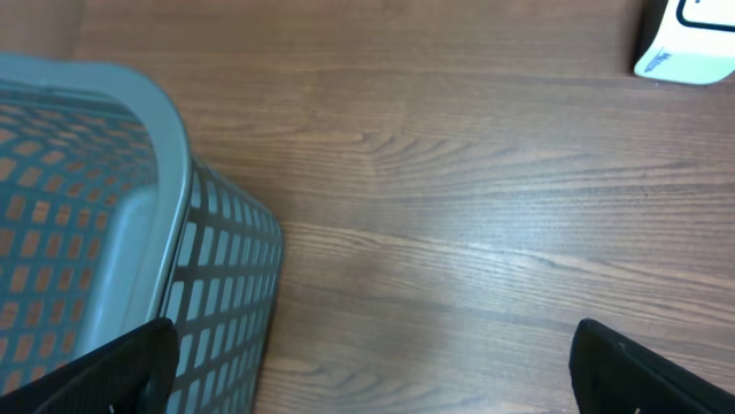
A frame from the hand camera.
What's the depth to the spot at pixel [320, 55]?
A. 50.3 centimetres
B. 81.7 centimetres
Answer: A
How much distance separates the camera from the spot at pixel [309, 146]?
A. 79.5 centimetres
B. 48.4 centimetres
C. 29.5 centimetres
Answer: B
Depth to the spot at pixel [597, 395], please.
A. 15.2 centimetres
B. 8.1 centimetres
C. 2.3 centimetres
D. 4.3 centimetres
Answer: B
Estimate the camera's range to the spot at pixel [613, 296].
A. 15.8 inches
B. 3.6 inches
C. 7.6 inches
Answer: A
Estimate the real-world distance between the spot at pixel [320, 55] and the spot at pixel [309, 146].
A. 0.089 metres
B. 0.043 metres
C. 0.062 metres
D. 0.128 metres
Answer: D
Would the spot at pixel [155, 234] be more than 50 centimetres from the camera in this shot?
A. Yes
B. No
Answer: B
